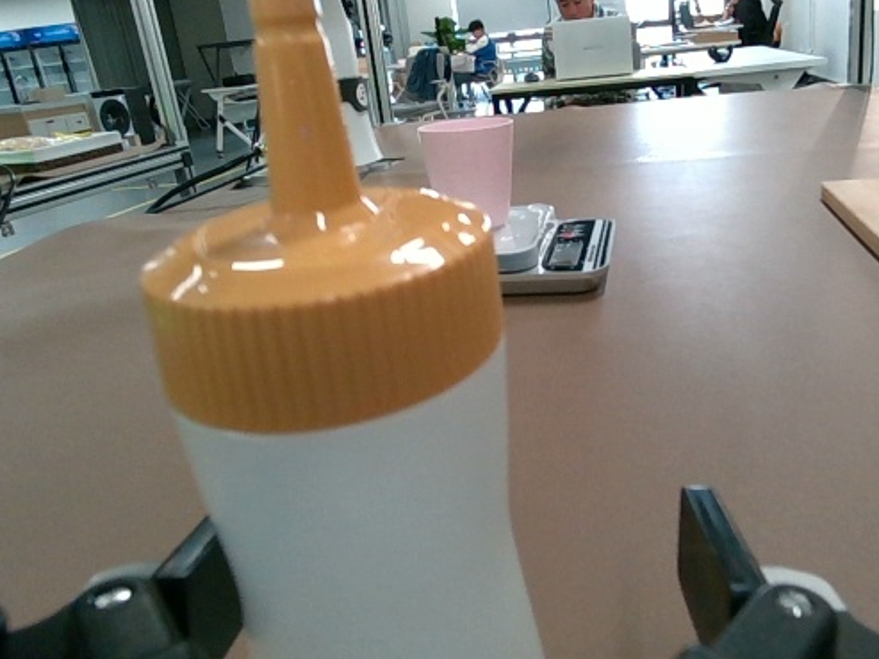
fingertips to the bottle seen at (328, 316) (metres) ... 0.096
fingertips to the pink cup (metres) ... 0.385
